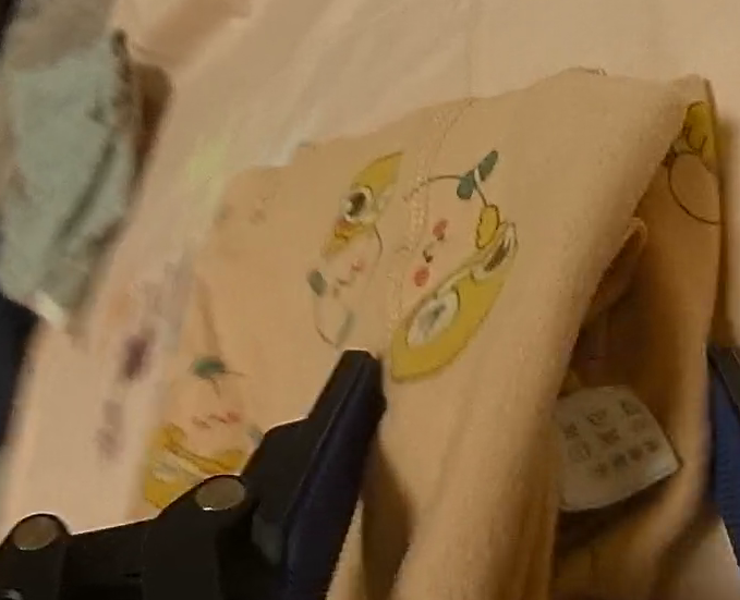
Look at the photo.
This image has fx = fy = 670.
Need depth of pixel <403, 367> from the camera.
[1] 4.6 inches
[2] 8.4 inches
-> [1]
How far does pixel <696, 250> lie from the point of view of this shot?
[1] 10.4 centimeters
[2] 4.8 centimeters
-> [1]
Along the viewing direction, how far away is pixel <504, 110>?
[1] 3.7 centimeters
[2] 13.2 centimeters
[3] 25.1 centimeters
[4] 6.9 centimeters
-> [2]
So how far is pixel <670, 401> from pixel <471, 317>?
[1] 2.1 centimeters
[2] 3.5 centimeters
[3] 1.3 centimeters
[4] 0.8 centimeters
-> [2]
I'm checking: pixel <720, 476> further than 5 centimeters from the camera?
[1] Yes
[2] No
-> [1]
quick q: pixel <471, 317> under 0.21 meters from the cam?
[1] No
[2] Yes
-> [2]
